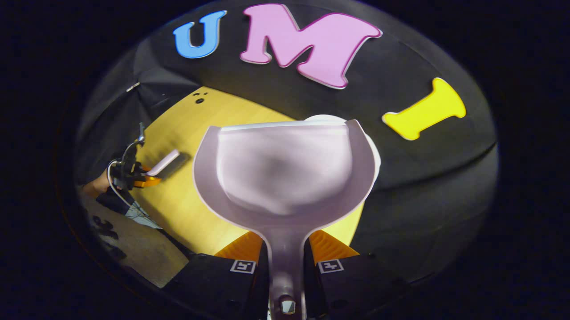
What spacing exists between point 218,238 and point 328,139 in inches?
17.68

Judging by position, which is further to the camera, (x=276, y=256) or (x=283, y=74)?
(x=283, y=74)

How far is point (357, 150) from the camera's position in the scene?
0.17m

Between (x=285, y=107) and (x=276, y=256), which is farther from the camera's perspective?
(x=285, y=107)

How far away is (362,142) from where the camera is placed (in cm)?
16.4

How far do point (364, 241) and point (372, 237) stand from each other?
53mm

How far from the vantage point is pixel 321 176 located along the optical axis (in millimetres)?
178

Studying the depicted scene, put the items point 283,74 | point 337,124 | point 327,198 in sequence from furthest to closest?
point 283,74
point 337,124
point 327,198

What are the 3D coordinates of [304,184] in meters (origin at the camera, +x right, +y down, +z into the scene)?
(0.023, 0.029, 0.177)

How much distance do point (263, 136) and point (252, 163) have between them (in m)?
0.04

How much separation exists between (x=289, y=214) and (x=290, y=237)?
0.169 feet

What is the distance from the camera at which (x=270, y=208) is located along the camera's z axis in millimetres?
165

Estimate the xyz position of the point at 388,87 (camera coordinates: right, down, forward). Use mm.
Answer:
(276, -233, 253)

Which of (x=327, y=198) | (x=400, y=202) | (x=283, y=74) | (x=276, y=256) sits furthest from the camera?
(x=400, y=202)

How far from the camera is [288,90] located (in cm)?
44.9

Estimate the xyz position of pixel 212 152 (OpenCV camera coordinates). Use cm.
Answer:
(-10.4, -1.8, 18.2)

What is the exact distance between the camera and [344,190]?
6.38 inches

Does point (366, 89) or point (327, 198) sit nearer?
point (327, 198)

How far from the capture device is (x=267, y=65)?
35.7 cm

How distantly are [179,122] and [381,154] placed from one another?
0.98m

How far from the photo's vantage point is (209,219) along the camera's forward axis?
1.261 feet

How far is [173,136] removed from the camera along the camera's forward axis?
1.650 ft
